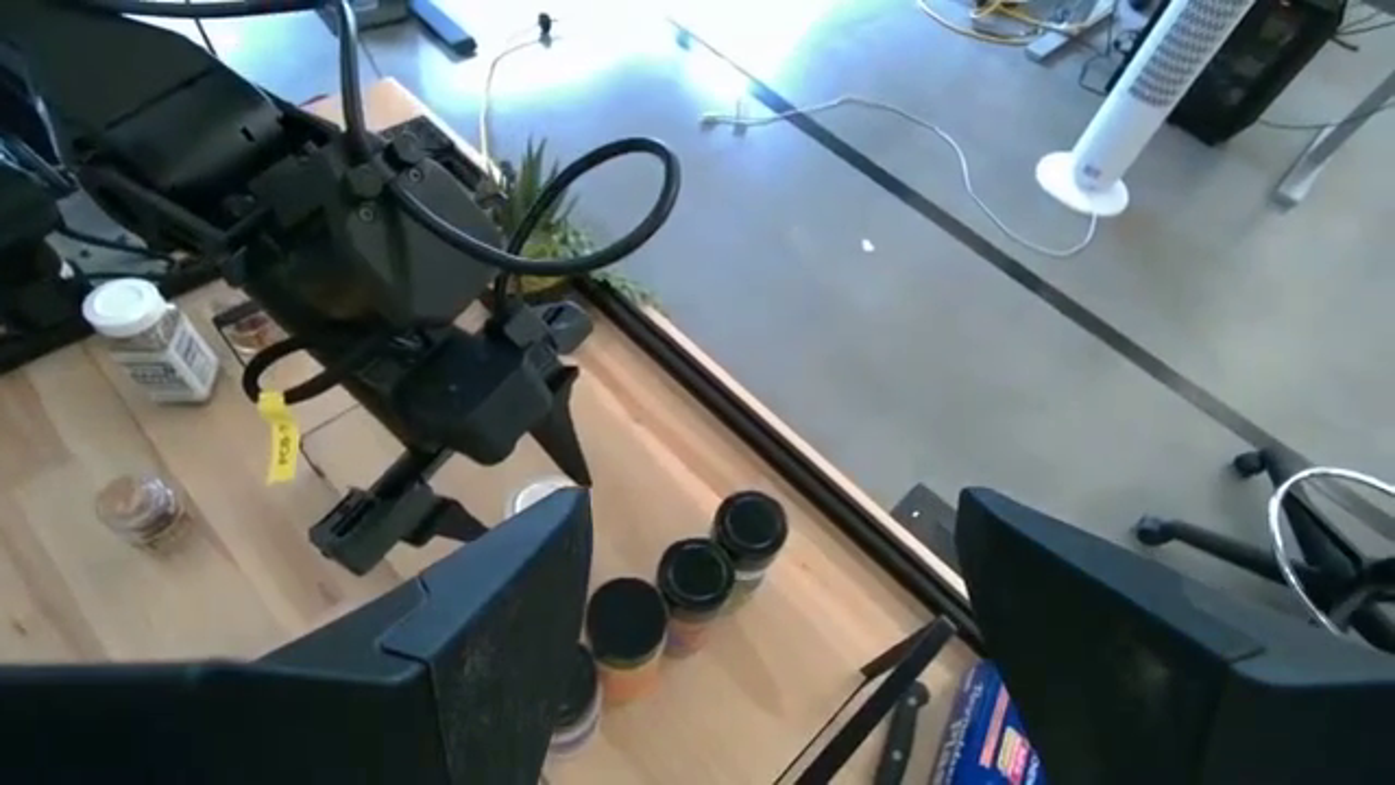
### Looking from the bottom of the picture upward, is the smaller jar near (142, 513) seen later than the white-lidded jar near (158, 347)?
no

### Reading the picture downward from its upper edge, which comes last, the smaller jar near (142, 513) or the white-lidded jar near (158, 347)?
the smaller jar

